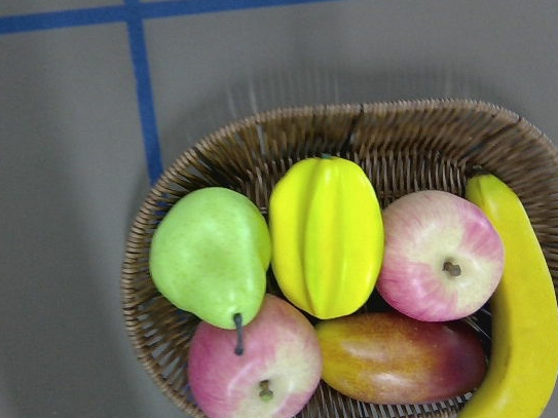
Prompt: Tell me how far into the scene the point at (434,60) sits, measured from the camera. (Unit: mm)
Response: 333 millimeters, roughly.

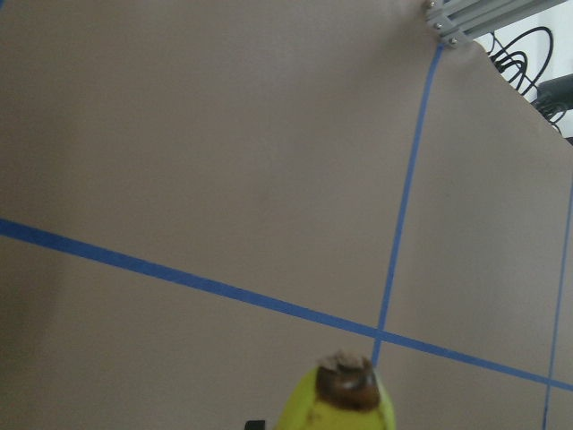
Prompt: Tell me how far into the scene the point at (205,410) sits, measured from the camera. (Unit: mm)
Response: 332 millimeters, roughly.

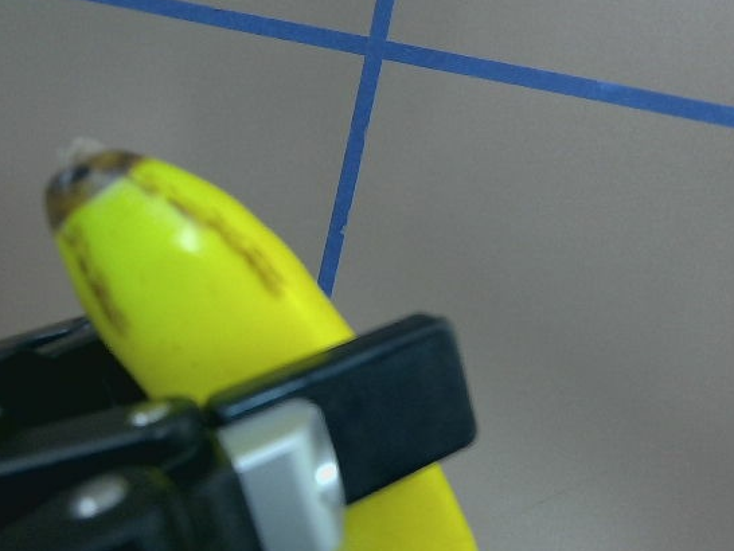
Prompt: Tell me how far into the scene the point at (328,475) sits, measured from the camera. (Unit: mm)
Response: 94 millimeters, roughly.

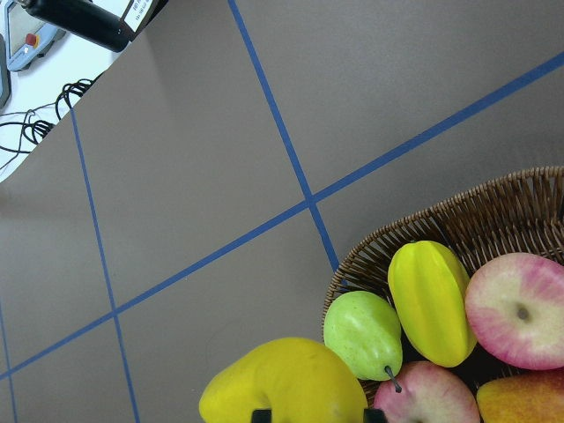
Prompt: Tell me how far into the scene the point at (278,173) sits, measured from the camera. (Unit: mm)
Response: 500 millimeters, roughly.

